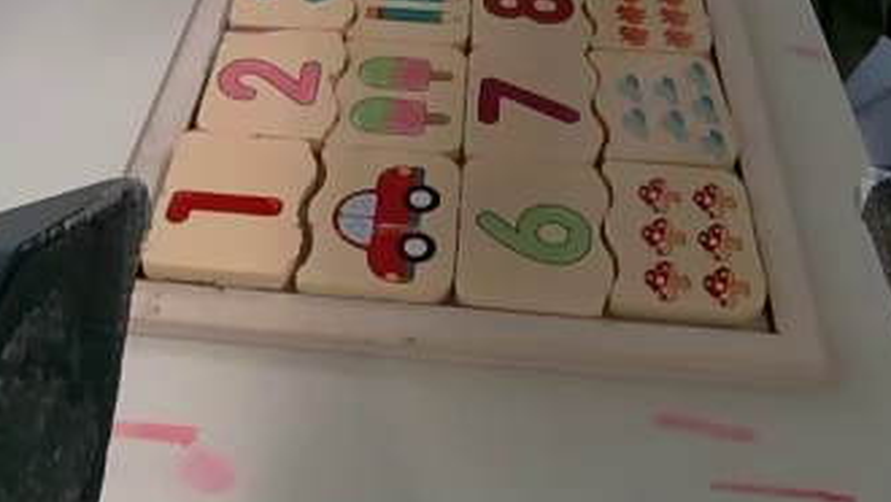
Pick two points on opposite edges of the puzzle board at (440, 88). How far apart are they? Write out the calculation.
True span ≈ 13.1 cm
Edges: (170, 68), (765, 113)
Span in pixels = √((765 - 170)² + (113 - 68)²) = 597 px
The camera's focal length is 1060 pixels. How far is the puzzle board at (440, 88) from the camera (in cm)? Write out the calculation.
Distance = focal length × true span / span in pixels = 1060 × 13.1 / 597 = 23.3 cm
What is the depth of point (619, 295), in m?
0.187
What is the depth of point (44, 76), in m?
0.233
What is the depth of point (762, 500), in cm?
16.2
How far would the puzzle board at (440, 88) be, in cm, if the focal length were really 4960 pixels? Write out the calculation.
Distance = focal length × true span / span in pixels = 4960 × 13.1 / 597 = 108.8 cm
